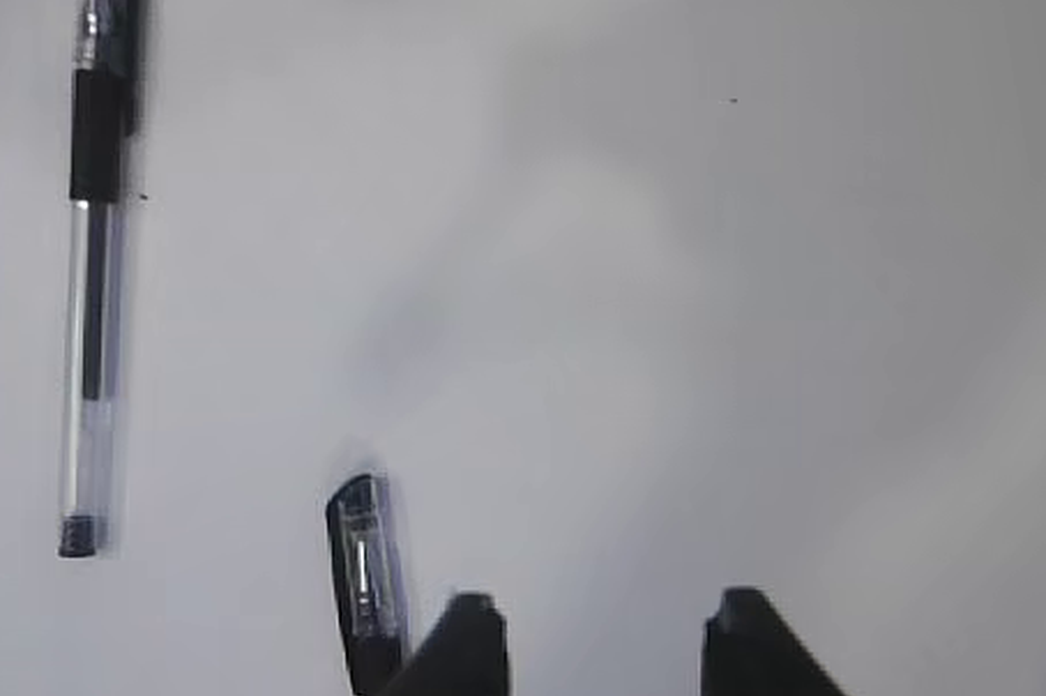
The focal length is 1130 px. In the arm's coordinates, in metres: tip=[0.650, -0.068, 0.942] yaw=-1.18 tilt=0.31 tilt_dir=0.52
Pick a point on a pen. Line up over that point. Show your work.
Pen: at (369, 614)
Spot straight below the gripper: (615, 416)
Gap right in the image ≈ -0.059 m
Gap up in the image ≈ -0.045 m
Image right, in the arm's axes = (cos(yaw), sin(yaw)) = (cos(-1.18), sin(-1.18)) = (0.381, -0.925)
Image up, in the arm's axes = (-sin(yaw), cos(yaw)) = (0.925, 0.381)
Move = gap right × image right + gap up × image up = -0.059 × (0.381, -0.925) + (-0.045) × (0.925, 0.381) = (-0.064, 0.037) m
New position = tip + move = (0.650, -0.068) + (-0.064, 0.037) = (0.586, -0.031) m
Length of the move = √((-0.064)² + 0.037²) = 0.074 m
Lined up already (within 0.02 m)? 0.074 ≥ 0.02, so no
